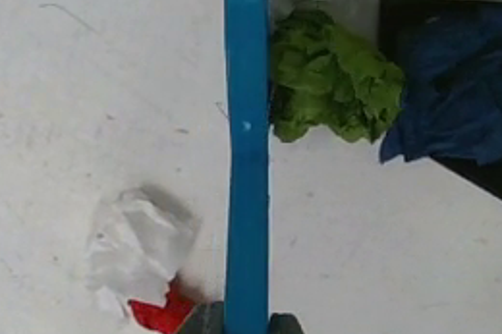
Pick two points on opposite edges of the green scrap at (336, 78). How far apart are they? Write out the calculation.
Real size ~ 2.9 cm
Opposite edges: (336, 24), (336, 134)
Apparent size = 134 - 24 = 110 px
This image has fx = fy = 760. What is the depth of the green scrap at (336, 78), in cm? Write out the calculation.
Distance = focal length * real size / apparent size = 760 * 2.9 / 110 = 20.0 cm
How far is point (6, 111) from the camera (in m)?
0.27
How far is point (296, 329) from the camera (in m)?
0.13
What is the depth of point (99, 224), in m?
0.30
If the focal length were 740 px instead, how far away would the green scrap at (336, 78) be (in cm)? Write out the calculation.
Distance = focal length * real size / apparent size = 740 * 2.9 / 110 = 19.5 cm
